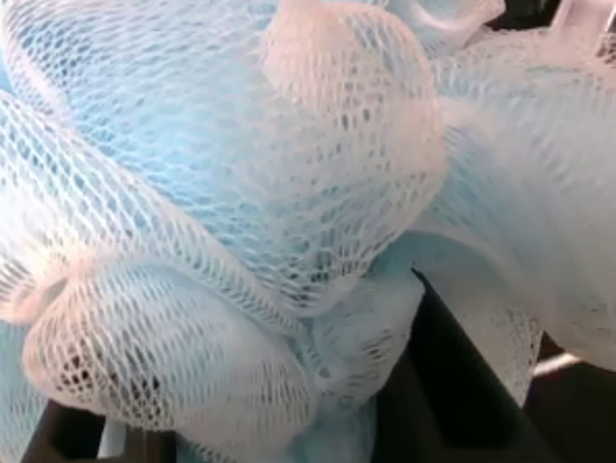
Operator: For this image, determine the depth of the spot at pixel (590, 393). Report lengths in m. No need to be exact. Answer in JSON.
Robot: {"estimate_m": 0.32}
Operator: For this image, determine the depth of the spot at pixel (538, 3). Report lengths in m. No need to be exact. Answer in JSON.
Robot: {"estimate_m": 0.31}
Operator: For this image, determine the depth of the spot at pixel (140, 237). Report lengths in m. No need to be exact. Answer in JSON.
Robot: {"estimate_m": 0.07}
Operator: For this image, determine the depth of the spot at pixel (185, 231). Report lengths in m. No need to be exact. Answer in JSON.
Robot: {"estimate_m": 0.08}
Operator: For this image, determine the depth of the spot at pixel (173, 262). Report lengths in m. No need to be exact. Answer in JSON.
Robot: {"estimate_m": 0.08}
